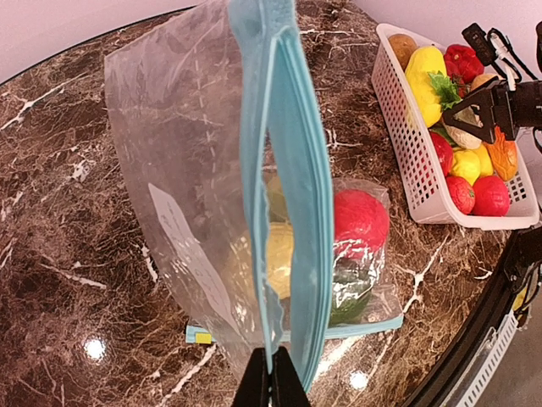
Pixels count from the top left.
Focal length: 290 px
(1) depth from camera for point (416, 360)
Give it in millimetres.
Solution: 299 mm.
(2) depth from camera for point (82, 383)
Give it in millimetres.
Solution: 215 mm.
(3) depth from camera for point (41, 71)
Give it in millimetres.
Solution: 333 mm.
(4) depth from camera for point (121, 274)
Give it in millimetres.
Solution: 269 mm.
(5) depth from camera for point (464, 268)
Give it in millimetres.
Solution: 369 mm.
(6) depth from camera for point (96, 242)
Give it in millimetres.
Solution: 274 mm.
